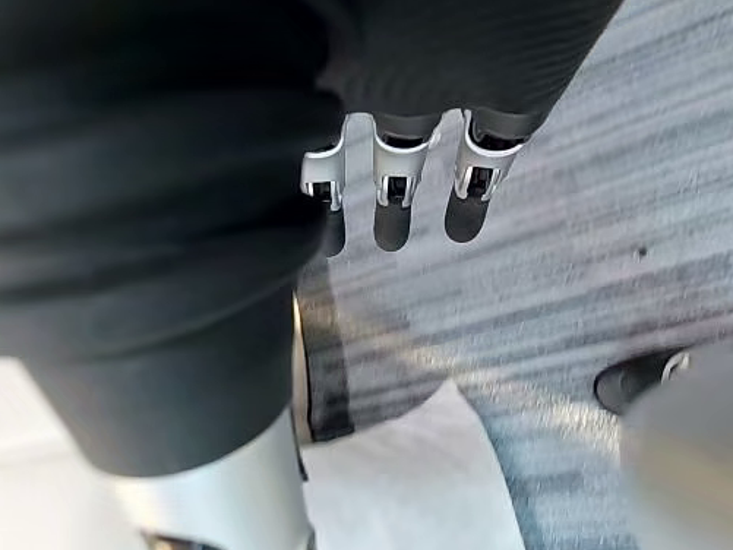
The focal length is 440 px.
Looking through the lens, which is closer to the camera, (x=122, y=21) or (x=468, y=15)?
(x=122, y=21)

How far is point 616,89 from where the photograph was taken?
0.560 meters

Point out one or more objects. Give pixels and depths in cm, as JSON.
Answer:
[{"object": "carpet", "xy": [666, 160], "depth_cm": 52.4}]

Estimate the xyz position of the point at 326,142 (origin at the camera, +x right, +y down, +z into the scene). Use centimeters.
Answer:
(-0.6, -2.1, 6.9)

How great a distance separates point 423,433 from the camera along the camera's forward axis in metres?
0.546

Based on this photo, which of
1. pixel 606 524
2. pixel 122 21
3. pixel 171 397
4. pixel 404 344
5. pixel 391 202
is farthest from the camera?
pixel 404 344

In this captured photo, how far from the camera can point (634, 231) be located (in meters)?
0.526

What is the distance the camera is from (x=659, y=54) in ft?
1.793

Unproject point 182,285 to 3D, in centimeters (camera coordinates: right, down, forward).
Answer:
(-2.4, 0.1, 5.6)

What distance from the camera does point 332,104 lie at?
0.208ft

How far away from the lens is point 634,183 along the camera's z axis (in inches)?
21.04

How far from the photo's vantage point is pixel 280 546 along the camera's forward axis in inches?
3.22

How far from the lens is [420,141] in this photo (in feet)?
0.485

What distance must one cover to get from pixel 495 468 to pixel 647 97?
486 millimetres

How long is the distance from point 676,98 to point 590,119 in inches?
3.64

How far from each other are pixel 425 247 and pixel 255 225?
22.77 inches

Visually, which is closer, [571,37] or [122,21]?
[122,21]
